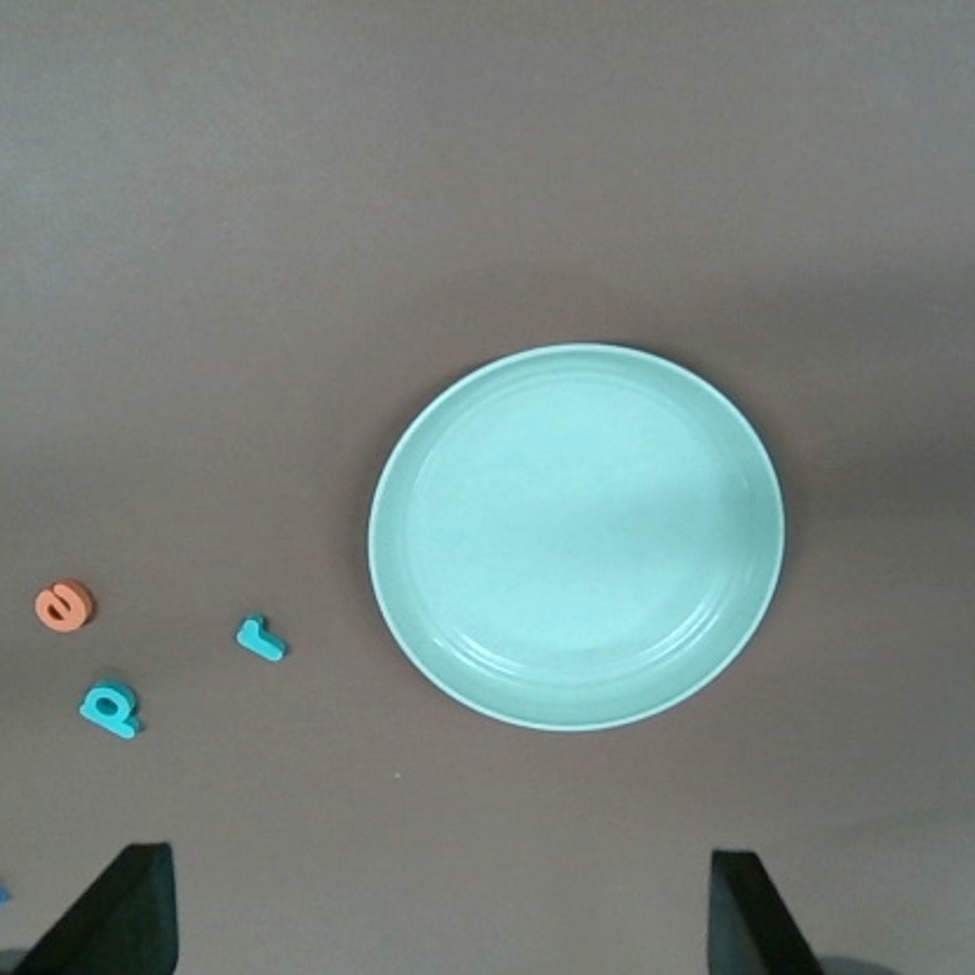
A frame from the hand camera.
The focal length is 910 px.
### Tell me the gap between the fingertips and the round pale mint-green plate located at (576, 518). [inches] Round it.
12 in.

